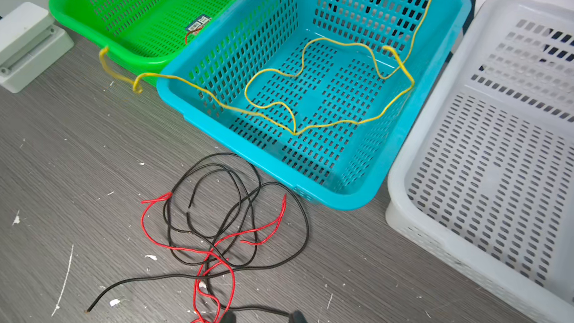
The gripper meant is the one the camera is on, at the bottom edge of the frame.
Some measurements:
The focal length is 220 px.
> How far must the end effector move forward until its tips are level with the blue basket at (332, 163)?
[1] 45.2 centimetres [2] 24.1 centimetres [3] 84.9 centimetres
[2] 24.1 centimetres
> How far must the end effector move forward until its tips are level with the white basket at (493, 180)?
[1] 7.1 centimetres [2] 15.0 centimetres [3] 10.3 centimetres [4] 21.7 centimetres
[4] 21.7 centimetres
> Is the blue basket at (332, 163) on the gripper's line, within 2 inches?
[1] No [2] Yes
[1] No
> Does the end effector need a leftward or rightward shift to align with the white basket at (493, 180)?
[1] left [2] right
[2] right
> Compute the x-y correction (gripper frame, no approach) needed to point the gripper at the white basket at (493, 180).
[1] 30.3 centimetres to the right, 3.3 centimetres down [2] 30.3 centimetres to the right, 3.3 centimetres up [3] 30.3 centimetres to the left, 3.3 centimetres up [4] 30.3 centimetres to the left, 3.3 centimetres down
[1] 30.3 centimetres to the right, 3.3 centimetres down
